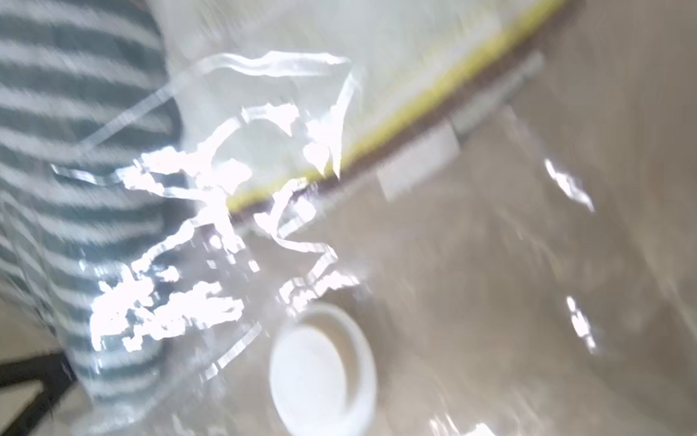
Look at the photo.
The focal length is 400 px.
The white valve cap @ x=323, y=377 and pixel x=202, y=331: which is further from the camera? Answer: pixel x=202, y=331
